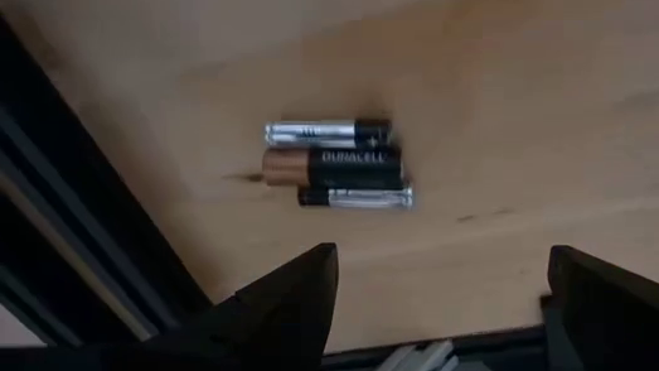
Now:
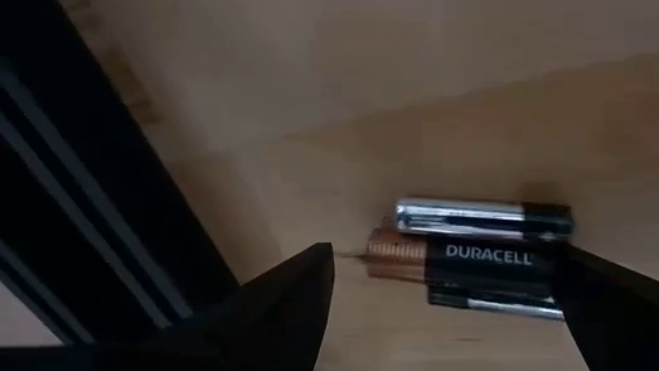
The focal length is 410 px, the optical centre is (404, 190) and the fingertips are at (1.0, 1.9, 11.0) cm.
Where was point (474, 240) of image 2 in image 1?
[331, 148]
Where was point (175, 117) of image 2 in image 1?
[75, 63]
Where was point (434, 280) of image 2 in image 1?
[318, 179]
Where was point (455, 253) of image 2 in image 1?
[329, 157]
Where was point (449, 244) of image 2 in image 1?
[324, 151]
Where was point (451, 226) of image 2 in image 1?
[308, 141]
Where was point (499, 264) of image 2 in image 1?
[362, 163]
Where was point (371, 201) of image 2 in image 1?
[249, 127]
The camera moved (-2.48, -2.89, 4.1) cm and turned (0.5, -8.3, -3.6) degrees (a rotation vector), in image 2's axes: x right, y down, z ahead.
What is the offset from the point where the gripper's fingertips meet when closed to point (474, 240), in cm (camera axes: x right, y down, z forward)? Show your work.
In image 1: (331, 148)
Lens distortion: small
With the camera's turn undone = (331, 148) rotated by (-0.5, 8.3, 3.6) degrees = (394, 150)
Parallax in y = 150 − 240 = -90 px
Pixels from centre = 150 − 190 = -40 px
Depth = (focal length × move down − pixels from centre × move ahead) ÷ parallax = (410 × (-2.89) − (-40) × 4.1) ÷ (-90) = (-1184.9 − (-164)) ÷ (-90) = -1020.9 ÷ (-90) = 11.3 cm
Right of the camera = (x − centre x) × depth ÷ focal length = (474 − 404) × 11.3 ÷ 410 = 1.9 cm
Down from the camera = (y − centre y) × depth ÷ focal length = (240 − 190) × 11.3 ÷ 410 = 1.4 cm
Offset = (right, down, depth) − fingertips = (1.9, 1.4, 11.3) − (1.0, 1.9, 11.0) = (0.9, -0.5, 0.3) cm
Between the fingers? maybe
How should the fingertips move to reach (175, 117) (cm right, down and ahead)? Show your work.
In image 1: (75, 63)
Lens distortion: small
With the camera's turn undone = (75, 63) rotated by (-0.5, 8.3, 3.6) degrees = (171, 62)
Parallax in y = 62 − 117 = -55 px
Pixels from centre = 62 − 190 = -128 px
Depth = (focal length × move down − pixels from centre × move ahead) ÷ parallax = (410 × (-2.89) − (-128) × 4.1) ÷ (-55) = (-1184.9 − (-524.8)) ÷ (-55) = -660.1 ÷ (-55) = 12.0 cm
Right of the camera = (x − centre x) × depth ÷ focal length = (175 − 404) × 12.0 ÷ 410 = -6.7 cm
Down from the camera = (y − centre y) × depth ÷ focal length = (117 − 190) × 12.0 ÷ 410 = -2.1 cm
Offset = (right, down, depth) − fingertips = (-6.7, -2.1, 12.0) − (1.0, 1.9, 11.0) = (-7.7, -4.0, 1.0) cm
Between the fingers? no
